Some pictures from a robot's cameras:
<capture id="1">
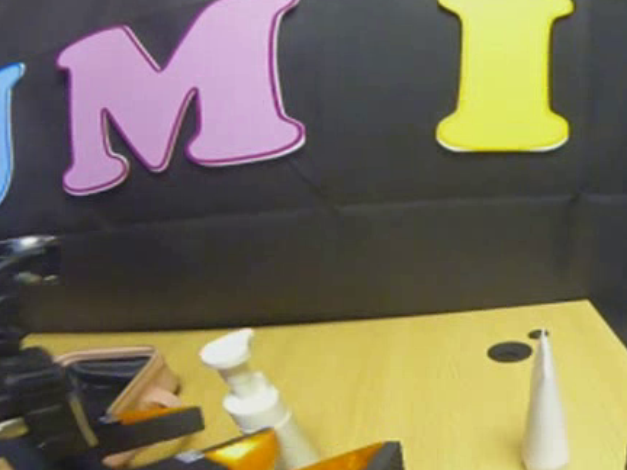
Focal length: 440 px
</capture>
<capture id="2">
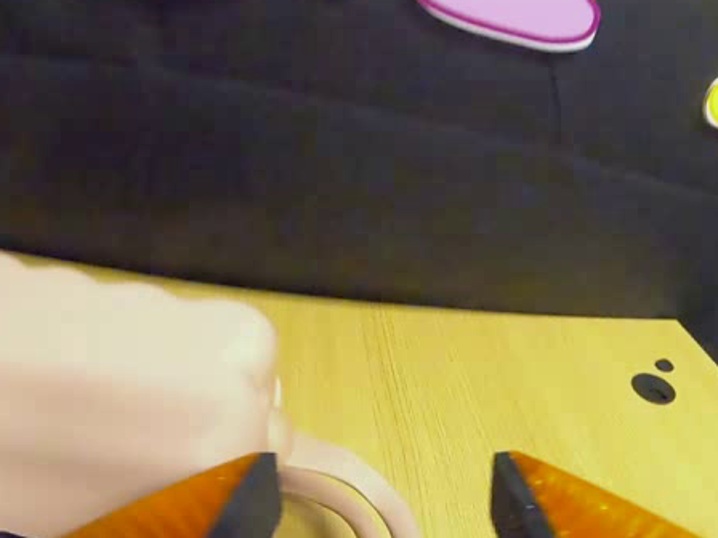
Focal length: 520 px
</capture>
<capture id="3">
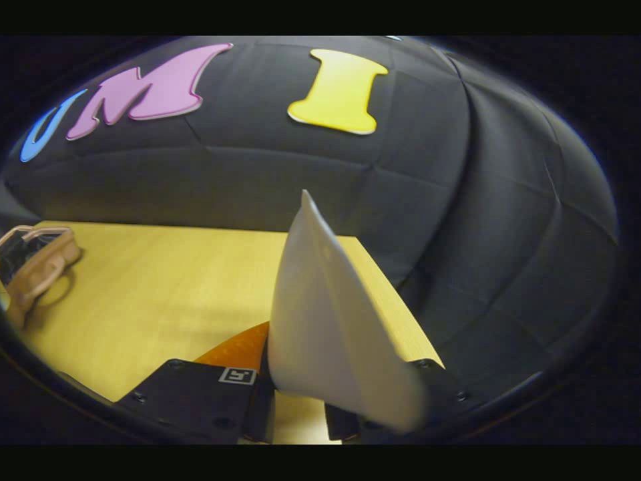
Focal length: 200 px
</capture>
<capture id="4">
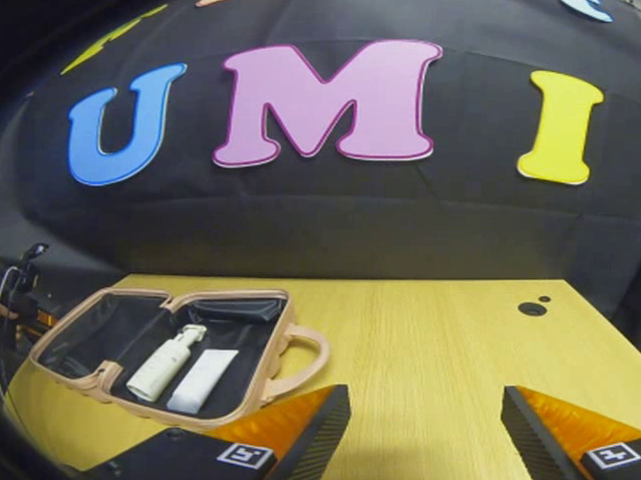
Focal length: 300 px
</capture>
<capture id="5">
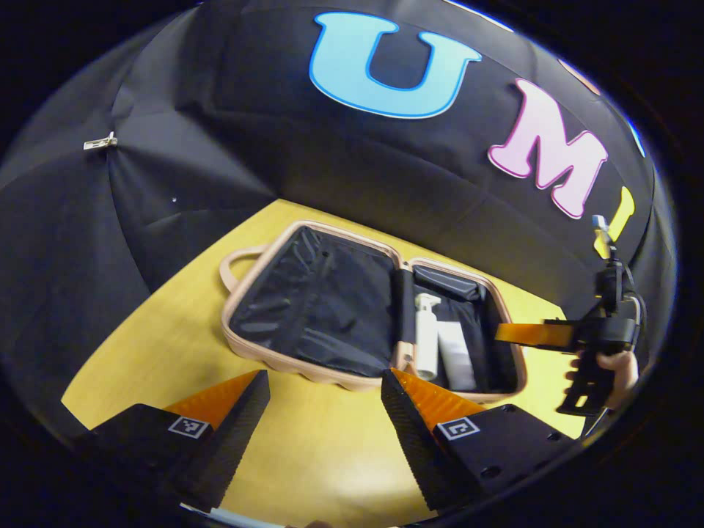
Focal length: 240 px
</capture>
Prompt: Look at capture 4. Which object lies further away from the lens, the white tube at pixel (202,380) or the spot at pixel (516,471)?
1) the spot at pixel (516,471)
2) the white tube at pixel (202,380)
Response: 2

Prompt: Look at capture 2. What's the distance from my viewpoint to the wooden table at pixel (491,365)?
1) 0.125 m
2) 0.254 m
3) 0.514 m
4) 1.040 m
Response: 3

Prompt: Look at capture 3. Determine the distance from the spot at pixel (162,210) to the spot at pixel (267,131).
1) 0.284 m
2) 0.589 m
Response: 1

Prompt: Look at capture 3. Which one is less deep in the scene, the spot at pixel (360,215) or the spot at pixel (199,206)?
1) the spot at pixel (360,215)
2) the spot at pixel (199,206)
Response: 2

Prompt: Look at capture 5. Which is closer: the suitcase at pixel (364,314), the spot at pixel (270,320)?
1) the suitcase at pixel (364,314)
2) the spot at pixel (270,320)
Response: 2

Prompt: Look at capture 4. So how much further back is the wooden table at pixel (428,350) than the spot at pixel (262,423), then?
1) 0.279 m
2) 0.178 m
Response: 1

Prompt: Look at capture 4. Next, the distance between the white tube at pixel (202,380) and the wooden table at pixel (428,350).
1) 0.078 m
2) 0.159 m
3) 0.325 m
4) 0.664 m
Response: 3

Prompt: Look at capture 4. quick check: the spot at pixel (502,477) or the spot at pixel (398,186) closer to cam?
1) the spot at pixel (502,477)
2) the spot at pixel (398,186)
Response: 1

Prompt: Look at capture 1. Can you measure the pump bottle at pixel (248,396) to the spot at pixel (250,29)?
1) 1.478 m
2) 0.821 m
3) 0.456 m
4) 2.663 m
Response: 3

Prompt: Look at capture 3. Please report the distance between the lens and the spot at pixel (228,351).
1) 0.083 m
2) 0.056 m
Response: 1

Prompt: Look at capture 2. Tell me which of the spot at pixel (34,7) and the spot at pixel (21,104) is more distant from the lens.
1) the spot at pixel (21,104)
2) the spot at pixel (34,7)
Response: 1

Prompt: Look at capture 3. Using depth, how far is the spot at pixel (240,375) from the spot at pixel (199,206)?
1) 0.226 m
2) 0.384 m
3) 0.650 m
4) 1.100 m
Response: 2

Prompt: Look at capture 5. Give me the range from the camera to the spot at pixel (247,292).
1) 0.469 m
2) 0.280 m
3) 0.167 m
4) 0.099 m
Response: 2

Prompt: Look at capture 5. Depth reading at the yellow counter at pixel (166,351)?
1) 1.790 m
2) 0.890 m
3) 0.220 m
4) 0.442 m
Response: 3

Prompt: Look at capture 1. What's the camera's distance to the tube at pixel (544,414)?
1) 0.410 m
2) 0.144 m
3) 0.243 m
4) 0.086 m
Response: 3

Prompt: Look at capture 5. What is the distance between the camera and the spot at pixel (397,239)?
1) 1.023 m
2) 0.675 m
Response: 2

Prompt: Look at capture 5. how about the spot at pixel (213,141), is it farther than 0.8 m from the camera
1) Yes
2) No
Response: 2

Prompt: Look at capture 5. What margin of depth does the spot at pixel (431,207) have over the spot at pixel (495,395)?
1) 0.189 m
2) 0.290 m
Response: 2

